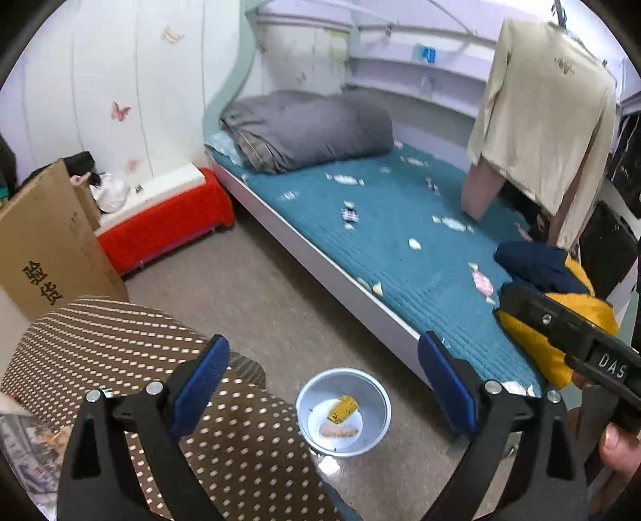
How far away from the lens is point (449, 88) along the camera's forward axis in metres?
1.04

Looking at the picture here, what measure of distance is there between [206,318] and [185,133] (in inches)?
43.68

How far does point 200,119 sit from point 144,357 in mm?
1519

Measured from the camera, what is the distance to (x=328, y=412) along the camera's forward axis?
733 millimetres

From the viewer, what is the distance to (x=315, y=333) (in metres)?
1.00

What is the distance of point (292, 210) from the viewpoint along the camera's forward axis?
86.8 cm

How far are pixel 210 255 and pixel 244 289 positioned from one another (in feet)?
1.16

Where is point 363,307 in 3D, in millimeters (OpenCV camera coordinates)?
(117, 113, 689)

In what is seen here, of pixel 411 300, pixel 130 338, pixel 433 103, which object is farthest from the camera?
pixel 433 103

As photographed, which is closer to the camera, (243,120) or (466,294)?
(466,294)

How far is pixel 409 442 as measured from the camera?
68.7 cm

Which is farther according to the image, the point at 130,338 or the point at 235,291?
the point at 235,291

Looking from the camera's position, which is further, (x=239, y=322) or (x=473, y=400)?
(x=239, y=322)

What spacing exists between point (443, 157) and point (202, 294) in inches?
65.54

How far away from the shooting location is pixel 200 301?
1.08m

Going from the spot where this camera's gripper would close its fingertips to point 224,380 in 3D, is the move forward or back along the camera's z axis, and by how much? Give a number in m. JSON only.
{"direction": "forward", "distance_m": 0.053}

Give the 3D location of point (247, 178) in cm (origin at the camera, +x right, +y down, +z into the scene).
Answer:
(-35.0, -41.0, 105.6)

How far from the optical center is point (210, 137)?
1.27 meters

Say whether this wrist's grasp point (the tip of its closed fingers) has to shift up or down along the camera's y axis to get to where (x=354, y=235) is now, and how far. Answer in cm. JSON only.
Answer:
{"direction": "up", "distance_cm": 13.6}

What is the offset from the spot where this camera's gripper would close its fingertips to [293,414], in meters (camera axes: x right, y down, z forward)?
(-0.026, 0.099, 0.064)

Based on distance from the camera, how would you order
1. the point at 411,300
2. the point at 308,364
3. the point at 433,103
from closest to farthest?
the point at 411,300 → the point at 308,364 → the point at 433,103

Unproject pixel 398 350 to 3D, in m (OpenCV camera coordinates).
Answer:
(0.210, 0.230, 0.633)

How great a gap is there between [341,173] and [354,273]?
633mm

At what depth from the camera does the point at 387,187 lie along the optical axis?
1.03 metres

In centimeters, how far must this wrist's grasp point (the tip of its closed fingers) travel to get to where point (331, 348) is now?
87.7

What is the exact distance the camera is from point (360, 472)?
61.7cm

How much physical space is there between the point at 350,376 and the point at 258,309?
581 mm
